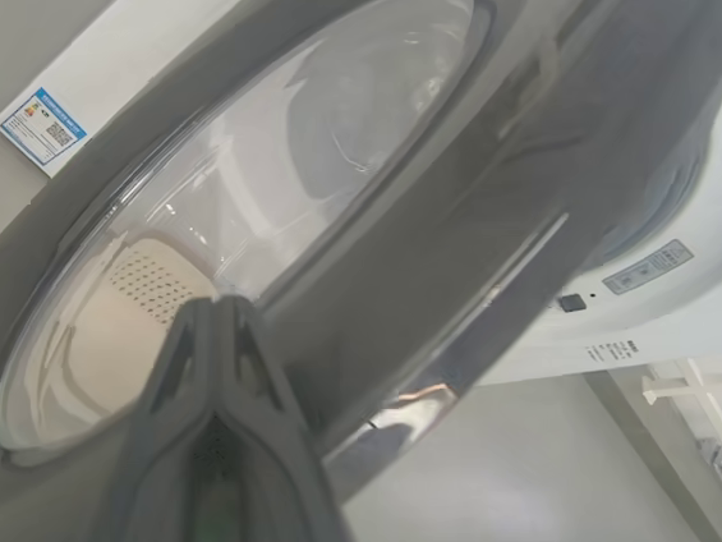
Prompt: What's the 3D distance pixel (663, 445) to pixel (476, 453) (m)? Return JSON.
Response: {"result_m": 0.77}

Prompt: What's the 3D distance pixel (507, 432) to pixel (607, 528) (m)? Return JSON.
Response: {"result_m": 0.46}

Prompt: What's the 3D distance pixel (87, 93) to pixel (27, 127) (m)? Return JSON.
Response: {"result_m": 0.12}

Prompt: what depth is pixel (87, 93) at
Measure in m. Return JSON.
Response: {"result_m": 0.55}

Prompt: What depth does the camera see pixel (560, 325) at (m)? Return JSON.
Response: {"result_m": 0.68}

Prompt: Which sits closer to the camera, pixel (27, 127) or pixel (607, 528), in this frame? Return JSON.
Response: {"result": "pixel (27, 127)"}

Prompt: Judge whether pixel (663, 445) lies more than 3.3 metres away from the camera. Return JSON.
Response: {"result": false}

